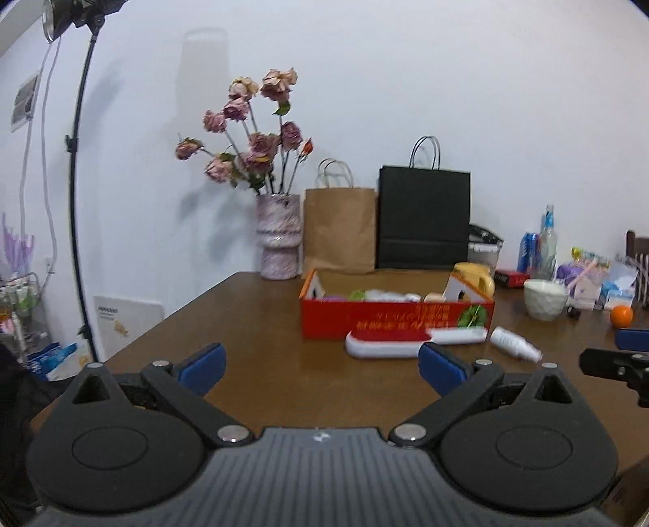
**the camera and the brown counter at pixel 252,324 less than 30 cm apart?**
No

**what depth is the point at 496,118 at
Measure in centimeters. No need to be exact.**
77 cm

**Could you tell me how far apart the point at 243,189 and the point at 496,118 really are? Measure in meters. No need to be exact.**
0.85 m

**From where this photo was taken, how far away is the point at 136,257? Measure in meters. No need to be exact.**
1.00 m

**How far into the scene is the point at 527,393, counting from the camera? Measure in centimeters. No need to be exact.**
7 cm

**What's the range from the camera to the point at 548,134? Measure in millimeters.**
749 mm

